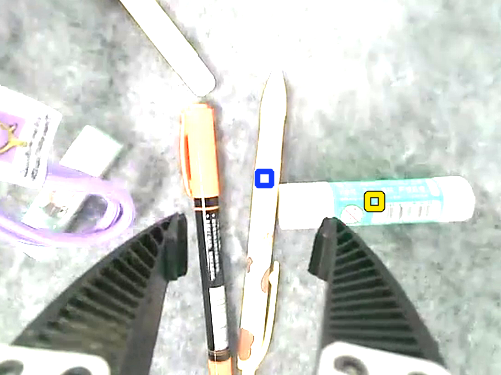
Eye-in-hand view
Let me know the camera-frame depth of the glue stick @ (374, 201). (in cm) About 17.7 cm
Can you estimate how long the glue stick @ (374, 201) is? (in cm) About 8.4 cm
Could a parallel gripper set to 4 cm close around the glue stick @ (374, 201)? Yep
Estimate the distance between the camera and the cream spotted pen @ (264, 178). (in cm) About 18.5 cm
